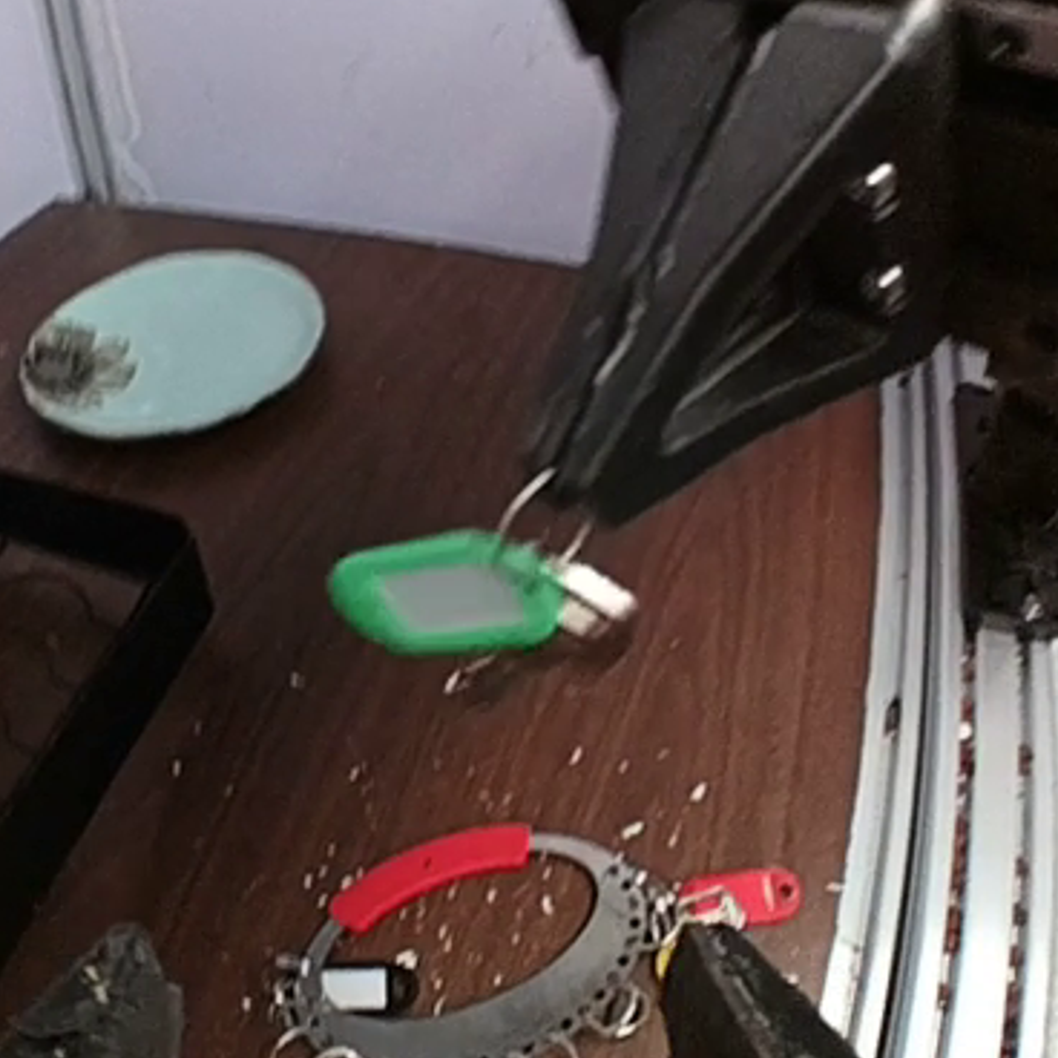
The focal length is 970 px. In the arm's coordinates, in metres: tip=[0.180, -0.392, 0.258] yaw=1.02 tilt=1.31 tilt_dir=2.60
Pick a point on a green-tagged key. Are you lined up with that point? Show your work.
Green-tagged key: pixel (464, 590)
Where the gripper would land if it went straight down: below the image
Gap right in the image ~ 0.005 m
Gap up in the image ~ 0.064 m
Image right, in the arm's axes = (cos(yaw), sin(yaw)) = (cos(1.02), sin(1.02)) = (0.523, 0.852)
Image up, in the arm's axes = (-sin(yaw), cos(yaw)) = (-0.852, 0.523)
Move = gap right * image right + gap up * image up = 0.005 * (0.523, 0.852) + 0.064 * (-0.852, 0.523) = (-0.052, 0.038) m
Target = tip + move = (0.180, -0.392) + (-0.052, 0.038) = (0.128, -0.354) m
Length of the move = sqrt((-0.052)**2 + 0.038**2) = 0.064 m
Lined up (within 0.02 m)? 0.064 >= 0.02, so no
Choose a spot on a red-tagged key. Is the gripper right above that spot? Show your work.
Red-tagged key: pixel (766, 895)
Where the gripper would land if it went straight down: below the image
Gap right in the image ~ 0.119 m
Gap up in the image ~ 0.115 m
Image right, in the arm's axes = (cos(yaw), sin(yaw)) = (cos(1.02), sin(1.02)) = (0.523, 0.852)
Image up, in the arm's axes = (-sin(yaw), cos(yaw)) = (-0.852, 0.523)
Move = gap right * image right + gap up * image up = 0.119 * (0.523, 0.852) + 0.115 * (-0.852, 0.523) = (-0.036, 0.162) m
Target = tip + move = (0.180, -0.392) + (-0.036, 0.162) = (0.144, -0.230) m
Length of the move = sqrt((-0.036)**2 + 0.162**2) = 0.166 m
Lined up (within 0.02 m)? 0.166 >= 0.02, so no
